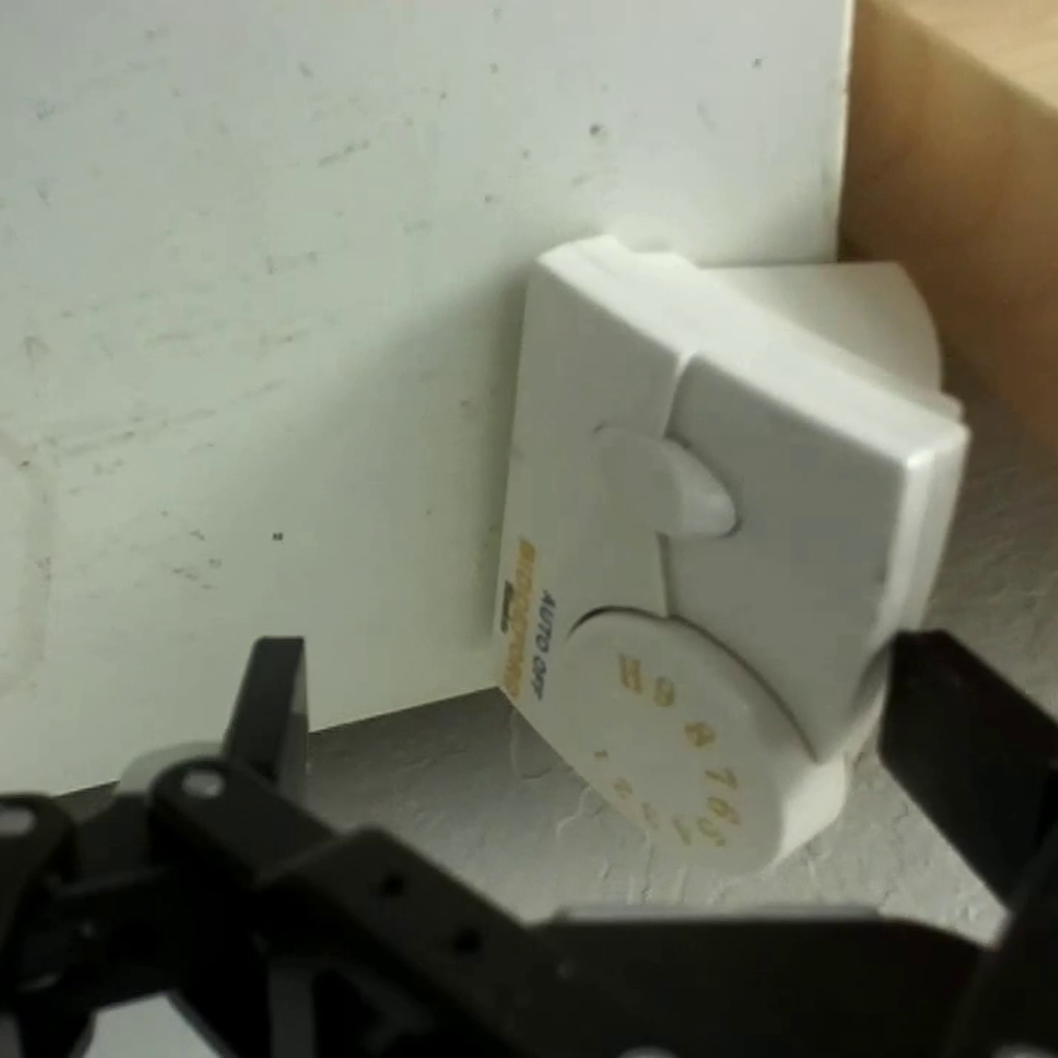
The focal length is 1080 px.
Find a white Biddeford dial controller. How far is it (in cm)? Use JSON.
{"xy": [739, 450], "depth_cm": 15.6}
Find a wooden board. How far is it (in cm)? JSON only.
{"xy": [15, 413], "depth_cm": 19.0}
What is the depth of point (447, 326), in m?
0.19
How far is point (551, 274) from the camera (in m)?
0.17
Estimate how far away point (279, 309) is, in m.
0.18
